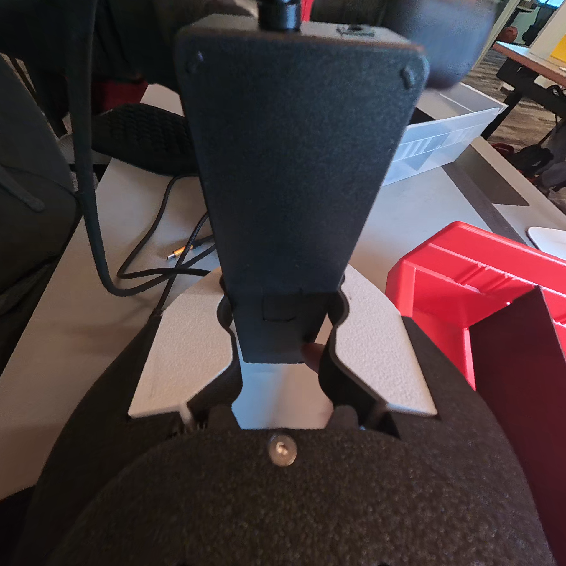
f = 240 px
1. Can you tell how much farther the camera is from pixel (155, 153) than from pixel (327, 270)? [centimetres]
22.3
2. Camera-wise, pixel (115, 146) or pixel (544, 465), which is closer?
pixel (544, 465)
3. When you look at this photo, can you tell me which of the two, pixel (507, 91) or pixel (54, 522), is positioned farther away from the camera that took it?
pixel (507, 91)
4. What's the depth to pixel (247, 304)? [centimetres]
10.5
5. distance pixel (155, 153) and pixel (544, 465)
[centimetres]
46.2
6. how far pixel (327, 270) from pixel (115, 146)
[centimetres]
37.3
